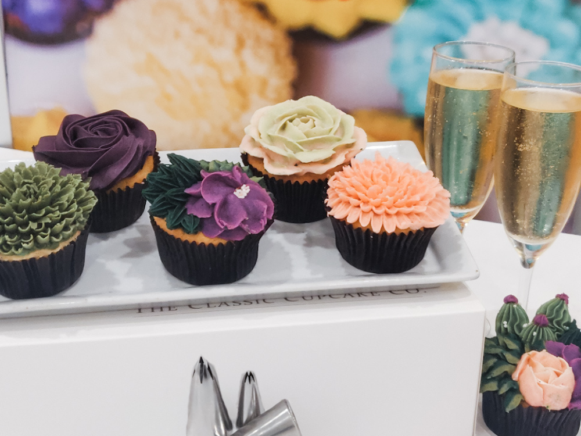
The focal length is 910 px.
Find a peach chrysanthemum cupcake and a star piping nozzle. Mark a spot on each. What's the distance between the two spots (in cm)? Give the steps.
Peach chrysanthemum cupcake: at (384, 214), depth ≈ 50.4 cm
Star piping nozzle: at (248, 400), depth ≈ 46.9 cm
Gap across the image ≈ 12.2 cm
Depth gap = 50.4 - 46.9 = 3.5 cm
Straight-line distance = sqrt(gap across the image^2 + depth gap^2) = sqrt(12.2^2 + 3.5^2) = 12.7 cm
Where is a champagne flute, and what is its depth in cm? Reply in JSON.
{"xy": [463, 121], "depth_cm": 54.9}
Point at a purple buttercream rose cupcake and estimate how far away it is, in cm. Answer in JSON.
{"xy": [208, 219], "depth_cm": 49.2}
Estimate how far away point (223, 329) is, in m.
0.482
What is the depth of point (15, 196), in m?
0.475
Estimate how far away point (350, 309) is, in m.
0.495
